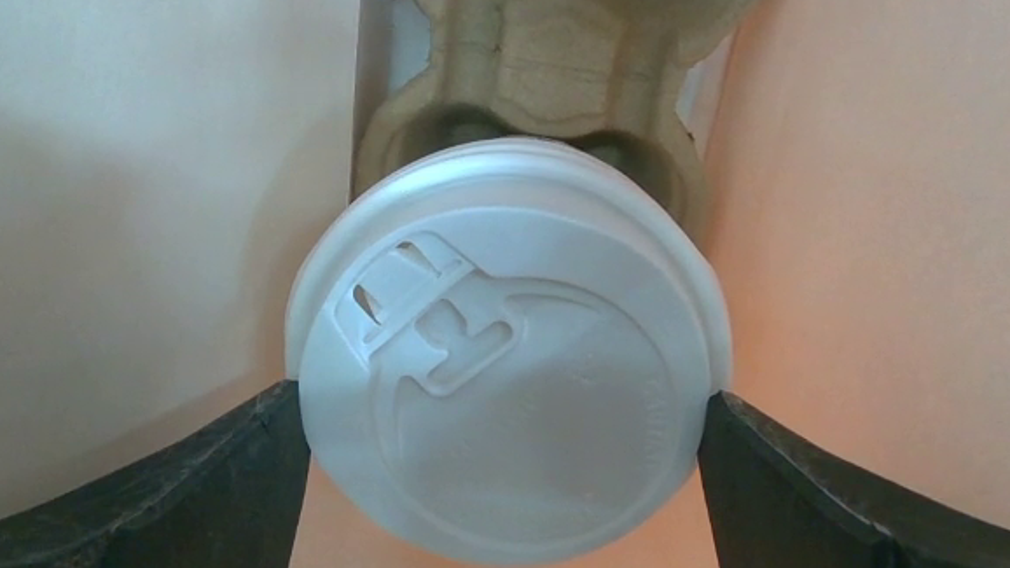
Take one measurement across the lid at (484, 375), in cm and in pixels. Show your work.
Physical span ≈ 7.9 cm
Edges: (357, 503), (656, 204)
Span in the image = √((656 − 357)² + (503 − 204)²) = 423 px
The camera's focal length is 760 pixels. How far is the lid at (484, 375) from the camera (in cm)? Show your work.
Depth = focal length × physical span / span in the image = 760 × 7.9 / 423 = 14.2 cm
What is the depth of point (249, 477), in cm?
11.2
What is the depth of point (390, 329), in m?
0.133
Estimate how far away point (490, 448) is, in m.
0.141
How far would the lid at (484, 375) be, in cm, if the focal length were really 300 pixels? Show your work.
Depth = focal length × physical span / span in the image = 300 × 7.9 / 423 = 5.6 cm
